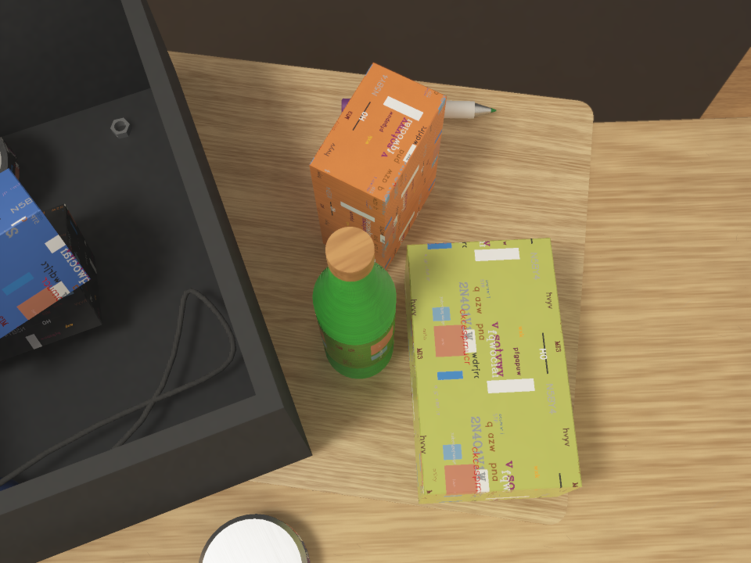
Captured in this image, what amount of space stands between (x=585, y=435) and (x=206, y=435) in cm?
35.4

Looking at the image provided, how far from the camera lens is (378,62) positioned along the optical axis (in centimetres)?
128.9

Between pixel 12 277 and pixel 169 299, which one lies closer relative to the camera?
pixel 12 277

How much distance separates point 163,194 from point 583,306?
0.40 meters

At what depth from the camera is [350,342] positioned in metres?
0.60

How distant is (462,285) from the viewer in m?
0.65

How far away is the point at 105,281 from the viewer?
747 millimetres

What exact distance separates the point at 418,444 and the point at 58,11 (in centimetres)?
45.0

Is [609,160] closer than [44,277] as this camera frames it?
No

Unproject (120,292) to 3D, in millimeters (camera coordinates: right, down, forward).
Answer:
(-226, 10, 743)

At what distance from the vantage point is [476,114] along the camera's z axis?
791 mm

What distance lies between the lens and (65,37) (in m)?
0.70

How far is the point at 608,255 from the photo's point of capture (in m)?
0.76

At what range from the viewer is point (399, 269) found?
0.75 meters

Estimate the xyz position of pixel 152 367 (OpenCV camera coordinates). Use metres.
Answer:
(-0.192, 0.074, 0.721)

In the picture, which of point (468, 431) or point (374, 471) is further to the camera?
point (374, 471)

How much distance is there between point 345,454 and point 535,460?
0.17m
